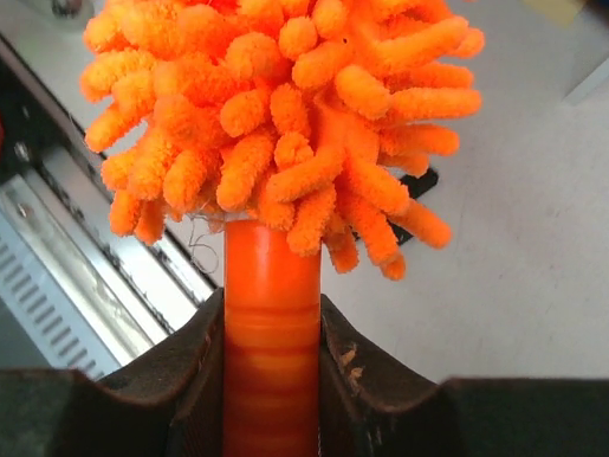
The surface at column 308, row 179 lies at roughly 3.6 inches from the camera.
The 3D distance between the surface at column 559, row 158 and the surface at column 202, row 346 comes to 15.6 inches.
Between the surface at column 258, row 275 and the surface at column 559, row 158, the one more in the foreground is the surface at column 258, row 275.
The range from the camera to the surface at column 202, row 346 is 3.8 inches.
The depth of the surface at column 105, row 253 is 14.4 inches.
